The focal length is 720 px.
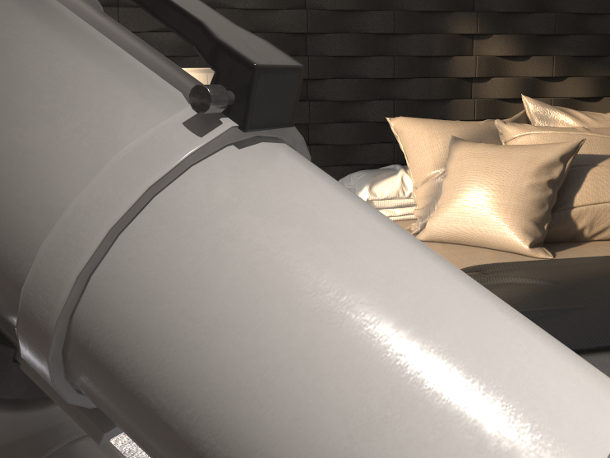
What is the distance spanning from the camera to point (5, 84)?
0.21 m

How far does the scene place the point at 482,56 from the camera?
3.38 m

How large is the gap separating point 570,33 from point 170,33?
188 cm

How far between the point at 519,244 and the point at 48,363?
228cm

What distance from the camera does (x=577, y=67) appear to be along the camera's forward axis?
3491 mm

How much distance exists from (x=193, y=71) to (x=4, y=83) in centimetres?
240

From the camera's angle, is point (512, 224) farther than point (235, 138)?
Yes

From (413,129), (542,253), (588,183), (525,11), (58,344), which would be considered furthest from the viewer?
(525,11)

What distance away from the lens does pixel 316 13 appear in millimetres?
3231

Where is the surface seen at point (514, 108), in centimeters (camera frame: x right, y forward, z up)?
(103, 349, 59)

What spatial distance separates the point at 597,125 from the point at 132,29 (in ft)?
6.49

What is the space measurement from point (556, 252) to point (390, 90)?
1.31 m

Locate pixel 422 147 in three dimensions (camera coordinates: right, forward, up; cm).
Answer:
(47, 286, 32)

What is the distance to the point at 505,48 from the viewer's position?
339 centimetres

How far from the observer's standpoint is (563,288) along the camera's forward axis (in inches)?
76.8

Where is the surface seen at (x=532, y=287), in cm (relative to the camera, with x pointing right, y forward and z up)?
(63, 197, -16)

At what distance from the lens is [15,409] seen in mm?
269

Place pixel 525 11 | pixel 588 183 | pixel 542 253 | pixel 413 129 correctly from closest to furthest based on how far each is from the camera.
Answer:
pixel 542 253
pixel 588 183
pixel 413 129
pixel 525 11

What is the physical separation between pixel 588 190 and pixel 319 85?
1.35m

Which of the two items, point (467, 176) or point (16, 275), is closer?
point (16, 275)

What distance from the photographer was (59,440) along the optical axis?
28 cm

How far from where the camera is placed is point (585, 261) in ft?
7.17

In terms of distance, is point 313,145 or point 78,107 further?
point 313,145
